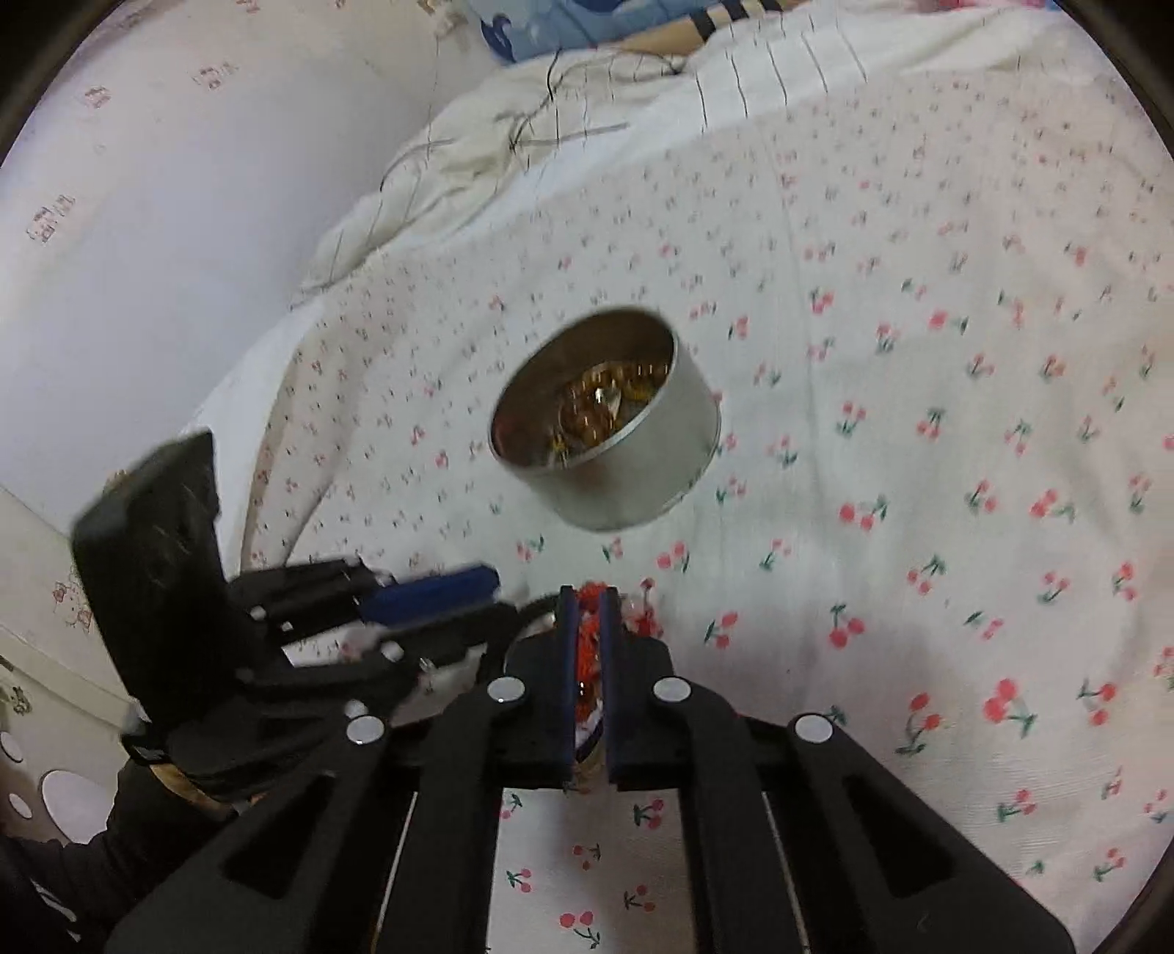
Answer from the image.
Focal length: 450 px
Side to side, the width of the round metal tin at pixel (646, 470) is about 8 cm.
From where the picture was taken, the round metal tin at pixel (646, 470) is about 18 cm away.
